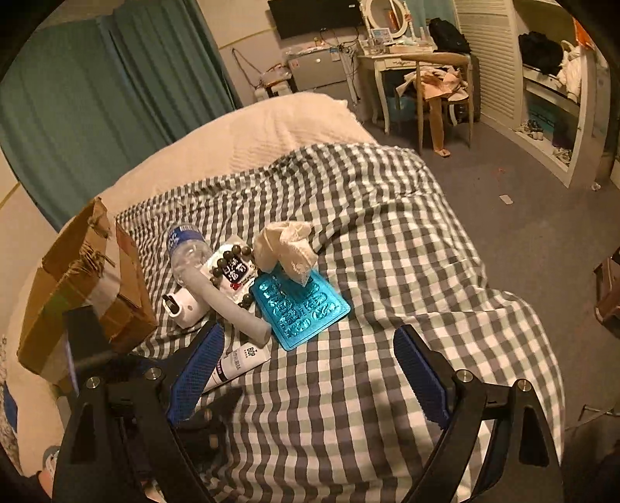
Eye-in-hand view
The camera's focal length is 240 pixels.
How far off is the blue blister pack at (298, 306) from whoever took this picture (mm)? It's about 222 mm away.
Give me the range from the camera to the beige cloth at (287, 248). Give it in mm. Estimated at 207 mm.
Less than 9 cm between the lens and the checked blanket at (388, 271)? no
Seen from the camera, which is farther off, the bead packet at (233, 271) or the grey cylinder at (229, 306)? The bead packet sits farther back.
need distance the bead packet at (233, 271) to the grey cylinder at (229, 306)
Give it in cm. Approximately 5.7 cm.
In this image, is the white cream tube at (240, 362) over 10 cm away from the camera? yes
